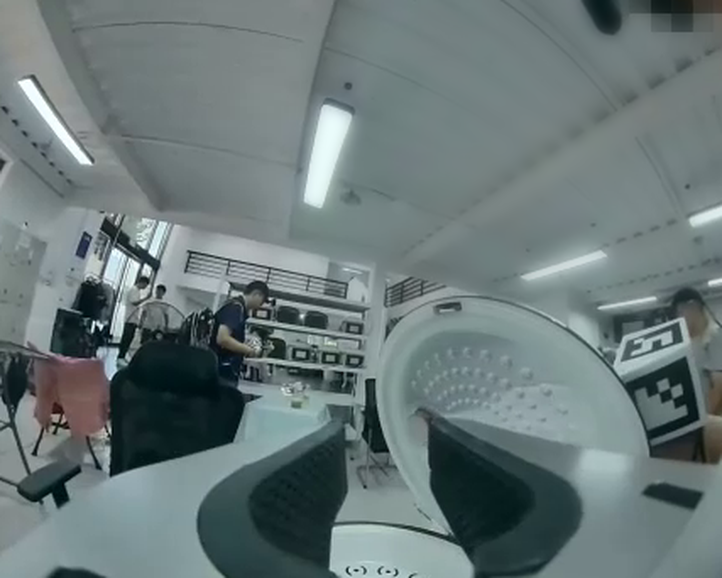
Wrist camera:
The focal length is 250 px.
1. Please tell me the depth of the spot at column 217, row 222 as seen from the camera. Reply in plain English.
That's 3.25 metres.
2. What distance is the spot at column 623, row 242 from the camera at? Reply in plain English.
It's roughly 2.31 metres from the lens.
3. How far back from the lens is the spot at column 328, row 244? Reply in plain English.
The spot at column 328, row 244 sits about 3.71 metres away.
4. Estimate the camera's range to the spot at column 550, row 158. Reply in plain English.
Somewhere near 1.59 metres.
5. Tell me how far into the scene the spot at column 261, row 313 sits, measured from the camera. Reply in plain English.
Approximately 2.92 metres.
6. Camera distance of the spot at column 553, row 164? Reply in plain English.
About 1.58 metres from the camera.
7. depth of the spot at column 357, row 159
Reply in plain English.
Close to 2.14 metres.
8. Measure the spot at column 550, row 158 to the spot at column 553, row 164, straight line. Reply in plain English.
Around 0.07 metres.
